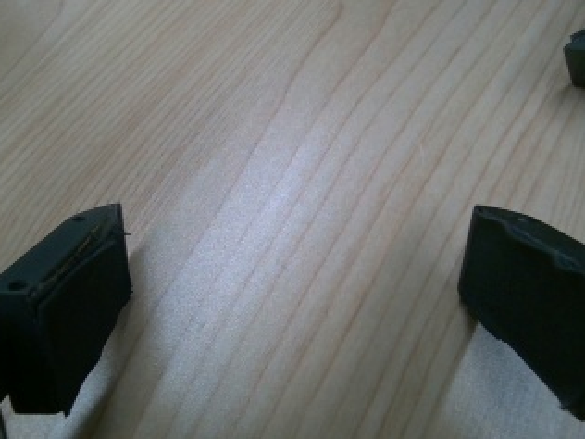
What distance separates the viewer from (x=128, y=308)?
9.7 cm

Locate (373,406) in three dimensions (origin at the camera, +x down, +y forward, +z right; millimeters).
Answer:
(42, 92, 18)

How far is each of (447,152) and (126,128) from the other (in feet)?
0.319

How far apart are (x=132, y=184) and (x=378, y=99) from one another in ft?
0.266

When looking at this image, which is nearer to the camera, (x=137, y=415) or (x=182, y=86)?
(x=137, y=415)

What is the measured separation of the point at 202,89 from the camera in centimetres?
12.8

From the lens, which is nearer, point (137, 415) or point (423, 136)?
point (137, 415)

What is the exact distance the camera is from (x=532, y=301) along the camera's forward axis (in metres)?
0.074

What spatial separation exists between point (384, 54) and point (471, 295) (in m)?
0.086

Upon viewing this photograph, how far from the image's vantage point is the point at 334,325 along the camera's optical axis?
0.326ft

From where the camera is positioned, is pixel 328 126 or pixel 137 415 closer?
pixel 137 415

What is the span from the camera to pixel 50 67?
0.128 meters

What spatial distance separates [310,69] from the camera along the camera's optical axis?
0.443ft

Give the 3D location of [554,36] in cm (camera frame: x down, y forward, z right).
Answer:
(-6.4, 15.0, 9.1)

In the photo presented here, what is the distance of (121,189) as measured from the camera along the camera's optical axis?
11.0 centimetres

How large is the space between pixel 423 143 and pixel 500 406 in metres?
0.072

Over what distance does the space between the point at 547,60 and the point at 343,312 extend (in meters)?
0.115

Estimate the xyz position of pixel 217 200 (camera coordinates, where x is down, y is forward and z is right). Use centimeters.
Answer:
(-0.5, 11.1, -2.1)

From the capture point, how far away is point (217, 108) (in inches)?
4.93

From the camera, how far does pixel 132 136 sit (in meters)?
0.119

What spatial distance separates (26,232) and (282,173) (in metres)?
0.073
